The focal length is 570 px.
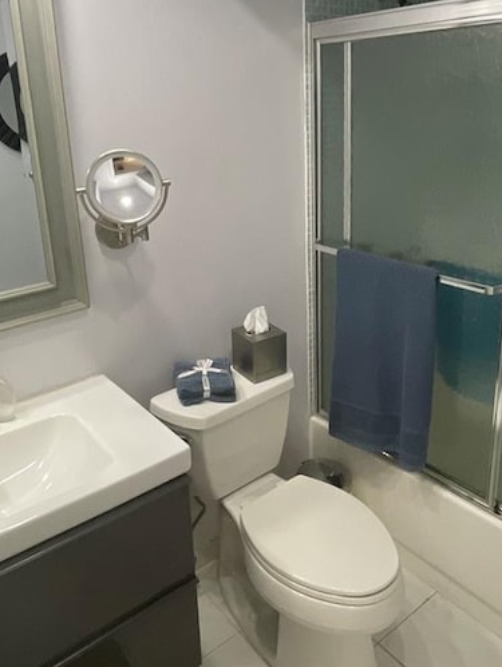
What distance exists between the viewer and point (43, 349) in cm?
150

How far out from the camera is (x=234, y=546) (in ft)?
6.40

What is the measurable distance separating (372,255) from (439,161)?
35 cm

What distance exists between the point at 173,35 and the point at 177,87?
14 centimetres

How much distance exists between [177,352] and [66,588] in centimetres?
73

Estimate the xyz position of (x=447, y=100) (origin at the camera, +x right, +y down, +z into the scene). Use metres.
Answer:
(0.55, -0.66, 1.52)

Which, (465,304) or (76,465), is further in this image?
(465,304)

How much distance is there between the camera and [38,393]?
1533 mm

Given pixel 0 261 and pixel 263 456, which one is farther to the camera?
pixel 263 456

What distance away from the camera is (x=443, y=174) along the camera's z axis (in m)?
1.61

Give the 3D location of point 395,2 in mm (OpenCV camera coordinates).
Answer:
(532, -1219, 1936)

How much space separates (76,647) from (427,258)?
1.34 m

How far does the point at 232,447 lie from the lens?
1.70 meters

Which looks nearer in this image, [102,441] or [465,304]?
[102,441]

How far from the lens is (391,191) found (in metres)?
1.77

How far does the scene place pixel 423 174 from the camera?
1.67 meters

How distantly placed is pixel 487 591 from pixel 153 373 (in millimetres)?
1194

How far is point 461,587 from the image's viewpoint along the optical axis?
192 cm

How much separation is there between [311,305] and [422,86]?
2.81ft

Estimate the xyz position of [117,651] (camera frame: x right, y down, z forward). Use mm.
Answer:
(-295, 686, 1359)

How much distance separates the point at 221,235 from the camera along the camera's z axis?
1.75 metres
